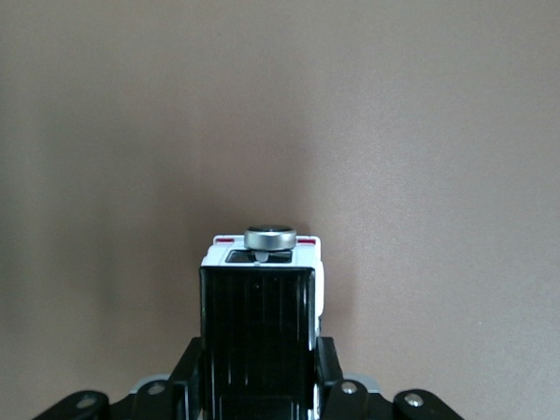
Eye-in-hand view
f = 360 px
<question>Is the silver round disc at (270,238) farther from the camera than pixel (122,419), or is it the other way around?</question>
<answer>silver round disc at (270,238)</answer>
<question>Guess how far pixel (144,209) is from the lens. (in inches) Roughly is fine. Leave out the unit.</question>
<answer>7</answer>
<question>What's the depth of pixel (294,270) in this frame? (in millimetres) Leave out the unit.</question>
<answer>126</answer>
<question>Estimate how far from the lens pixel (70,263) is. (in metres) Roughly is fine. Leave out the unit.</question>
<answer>0.18</answer>
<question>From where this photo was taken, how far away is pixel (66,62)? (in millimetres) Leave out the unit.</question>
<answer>175</answer>
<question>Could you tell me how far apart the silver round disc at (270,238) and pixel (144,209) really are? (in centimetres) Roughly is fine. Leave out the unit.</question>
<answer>8</answer>
